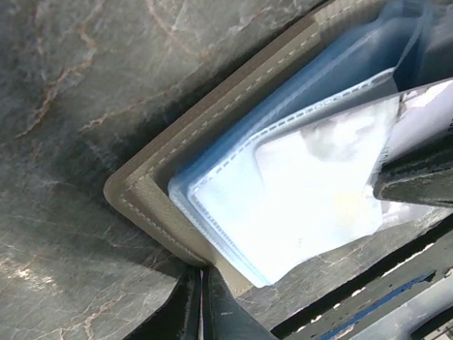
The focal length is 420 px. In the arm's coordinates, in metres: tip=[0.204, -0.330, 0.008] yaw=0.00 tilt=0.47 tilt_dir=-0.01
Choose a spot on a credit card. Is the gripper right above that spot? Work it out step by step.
Credit card: at (434, 108)
Spot straight below the gripper: (200, 270)
Error right in the image: about 0.050 m
Error up in the image: about 0.068 m
Image right, in the arm's axes = (cos(yaw), sin(yaw)) = (cos(0.00), sin(0.00)) = (1.000, 0.000)
Image up, in the arm's axes = (-sin(yaw), cos(yaw)) = (0.000, 1.000)
Move = error right * image right + error up * image up = 0.050 * (1.000, 0.000) + 0.068 * (0.000, 1.000) = (0.050, 0.068) m
Target = tip + move = (0.204, -0.330) + (0.050, 0.068) = (0.254, -0.262) m
Distance to move = sqrt(0.050^2 + 0.068^2) = 0.084 m
Lined up (within 0.02 m)? 0.084 >= 0.02, so no
